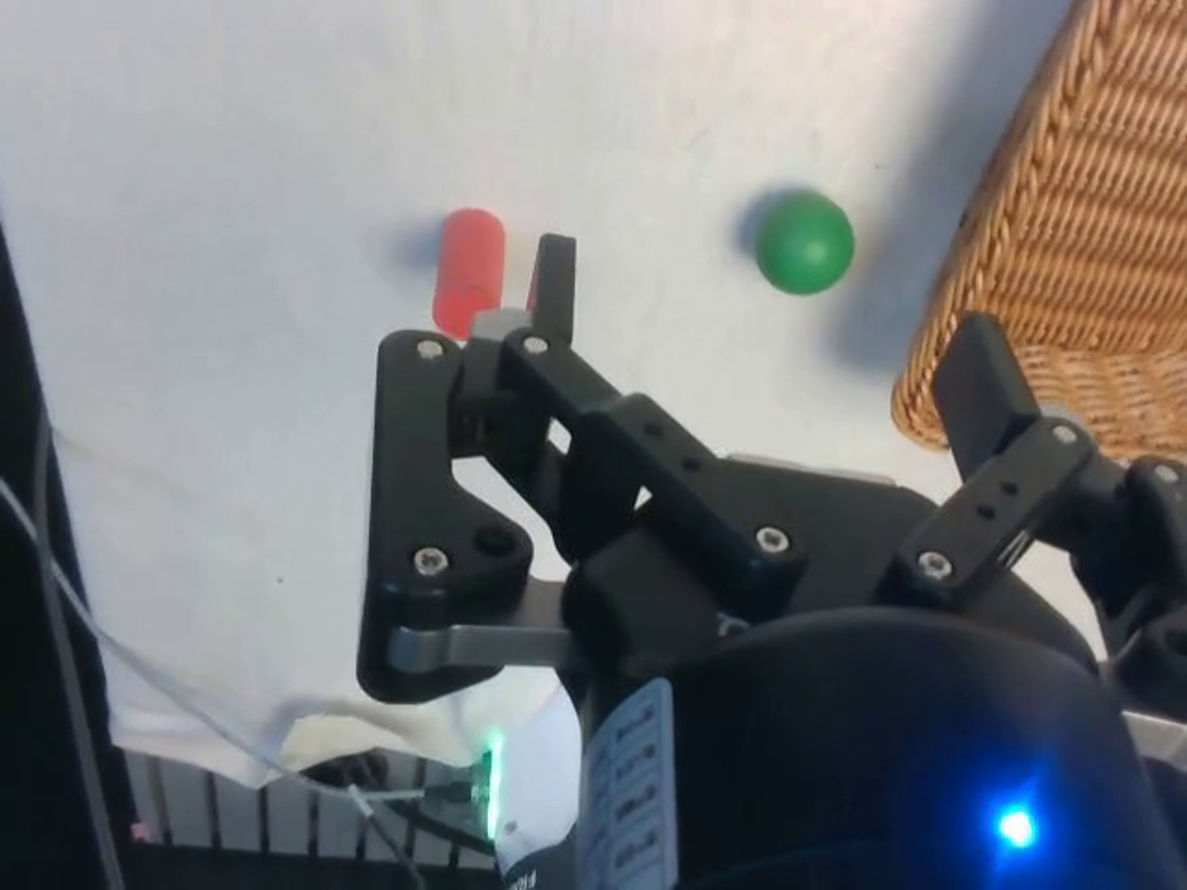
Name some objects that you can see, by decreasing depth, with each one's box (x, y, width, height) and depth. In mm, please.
1. brown wicker basket: [892, 0, 295, 458]; 502 mm
2. red cylinder: [432, 208, 74, 131]; 484 mm
3. green ball: [757, 191, 98, 104]; 480 mm

